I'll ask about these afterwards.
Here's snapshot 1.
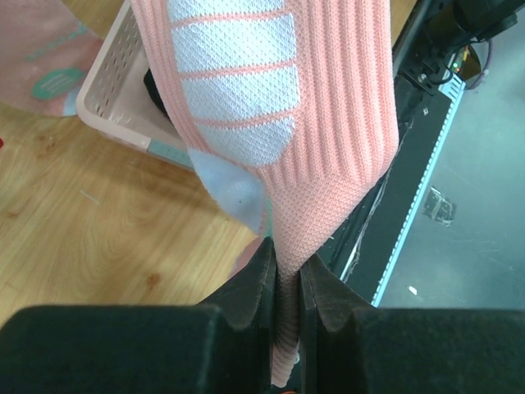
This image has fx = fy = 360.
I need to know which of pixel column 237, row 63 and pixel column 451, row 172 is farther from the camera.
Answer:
Pixel column 451, row 172
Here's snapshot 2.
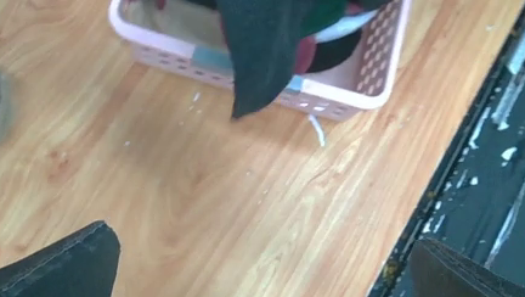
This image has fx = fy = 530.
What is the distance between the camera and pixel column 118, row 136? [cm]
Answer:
~43.4 centimetres
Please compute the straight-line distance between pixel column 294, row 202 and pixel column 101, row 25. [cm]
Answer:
~22.4 centimetres
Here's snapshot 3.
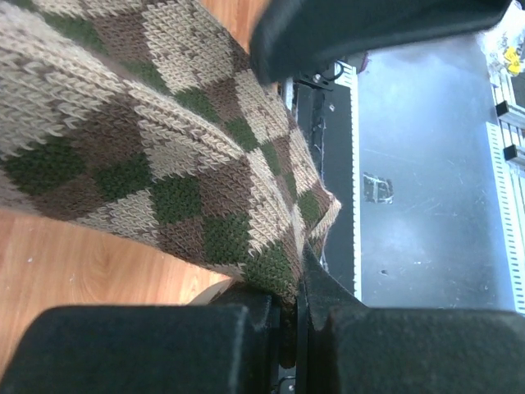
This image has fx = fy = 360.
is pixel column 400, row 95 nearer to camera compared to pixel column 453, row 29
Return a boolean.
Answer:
False
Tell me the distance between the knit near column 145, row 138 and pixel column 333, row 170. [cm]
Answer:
~46.0 centimetres
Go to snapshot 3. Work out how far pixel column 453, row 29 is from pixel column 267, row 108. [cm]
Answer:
~5.8 centimetres
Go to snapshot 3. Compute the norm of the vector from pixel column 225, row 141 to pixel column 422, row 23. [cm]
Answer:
~6.0 centimetres
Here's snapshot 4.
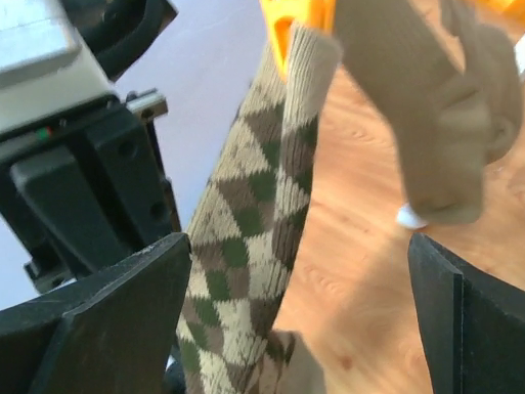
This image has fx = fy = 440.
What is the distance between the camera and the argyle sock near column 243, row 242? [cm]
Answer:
~16.9 centimetres
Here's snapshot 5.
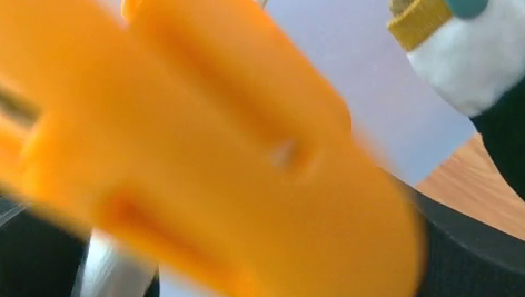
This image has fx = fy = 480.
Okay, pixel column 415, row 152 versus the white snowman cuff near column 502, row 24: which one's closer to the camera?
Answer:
The white snowman cuff near column 502, row 24
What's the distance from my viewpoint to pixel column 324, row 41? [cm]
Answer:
~64.7 centimetres
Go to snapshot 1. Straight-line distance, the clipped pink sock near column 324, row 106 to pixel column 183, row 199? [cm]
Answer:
~31.1 centimetres
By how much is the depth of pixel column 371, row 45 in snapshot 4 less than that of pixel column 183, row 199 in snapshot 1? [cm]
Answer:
10.0 centimetres
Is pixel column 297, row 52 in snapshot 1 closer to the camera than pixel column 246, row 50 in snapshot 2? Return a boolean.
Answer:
True
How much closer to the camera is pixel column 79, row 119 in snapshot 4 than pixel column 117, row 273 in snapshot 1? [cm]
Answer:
18.3 centimetres
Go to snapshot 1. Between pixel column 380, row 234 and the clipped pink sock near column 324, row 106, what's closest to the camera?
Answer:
The clipped pink sock near column 324, row 106
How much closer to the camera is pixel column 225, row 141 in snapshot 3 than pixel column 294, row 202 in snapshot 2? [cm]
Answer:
35.8 centimetres
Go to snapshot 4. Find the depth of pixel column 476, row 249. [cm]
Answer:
~44.6 centimetres
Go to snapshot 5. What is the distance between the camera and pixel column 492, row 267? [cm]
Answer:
~7.2 centimetres
